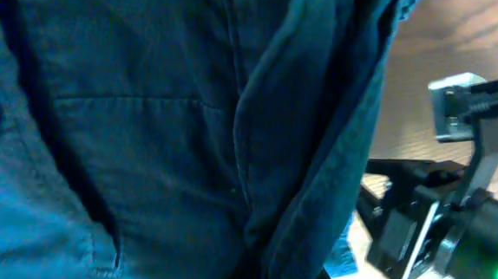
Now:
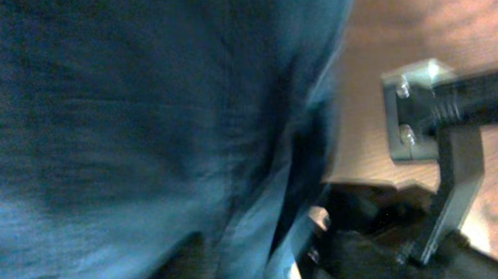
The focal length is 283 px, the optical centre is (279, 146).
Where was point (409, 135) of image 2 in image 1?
[453, 124]
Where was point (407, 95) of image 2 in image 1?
[451, 96]
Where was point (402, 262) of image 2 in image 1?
[447, 206]
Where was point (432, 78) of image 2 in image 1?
[469, 82]
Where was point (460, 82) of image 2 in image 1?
[488, 85]
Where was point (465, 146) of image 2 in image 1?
[491, 127]
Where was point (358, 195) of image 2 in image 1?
[411, 165]
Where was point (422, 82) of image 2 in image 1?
[462, 85]
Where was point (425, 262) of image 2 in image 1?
[464, 202]
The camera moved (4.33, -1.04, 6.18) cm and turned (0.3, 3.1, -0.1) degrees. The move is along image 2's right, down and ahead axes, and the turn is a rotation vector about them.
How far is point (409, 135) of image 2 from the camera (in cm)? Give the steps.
Same point in image 1: (453, 124)
Lens distortion: small
Without the rotation = (453, 124) rotated by (-0.3, -3.1, 0.1) degrees = (433, 126)
Shift in x = 433 - 409 = 24 px
Pixels from centre = 433 - 279 = 154 px
Depth = (focal length * move right - pixels from centre * move ahead) / shift = (283 * 4.33 - 154 * 6.18) / 24 = (1225.39 - 951.72) / 24 = 273.67 / 24 = 11.4 cm
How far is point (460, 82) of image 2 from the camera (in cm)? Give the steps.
Same point in image 1: (488, 85)
Lens distortion: small
Without the rotation = (488, 85) rotated by (-0.3, -3.1, 0.1) degrees = (465, 89)
Shift in y = 89 - 82 = 7 px, too small to triangulate
Estimated depth ~ 10.2 cm
